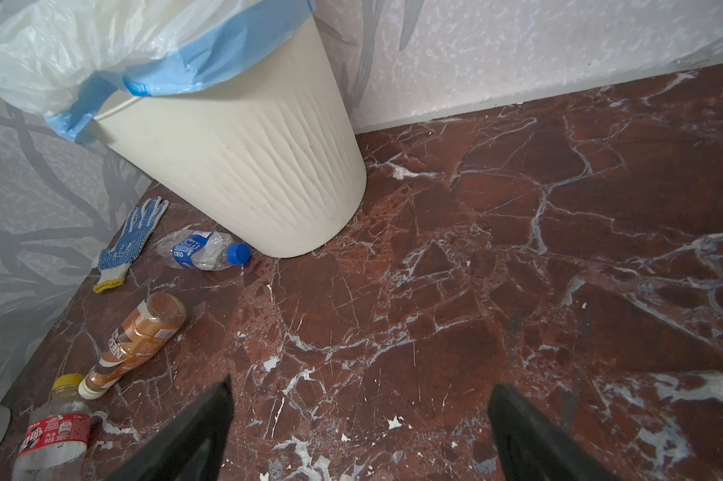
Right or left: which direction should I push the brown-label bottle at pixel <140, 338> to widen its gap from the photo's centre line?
left
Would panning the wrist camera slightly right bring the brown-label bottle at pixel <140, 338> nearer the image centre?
no
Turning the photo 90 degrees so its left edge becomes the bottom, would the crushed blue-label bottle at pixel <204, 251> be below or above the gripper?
below
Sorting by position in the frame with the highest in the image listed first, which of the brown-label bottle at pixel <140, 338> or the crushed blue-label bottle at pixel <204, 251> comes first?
the crushed blue-label bottle
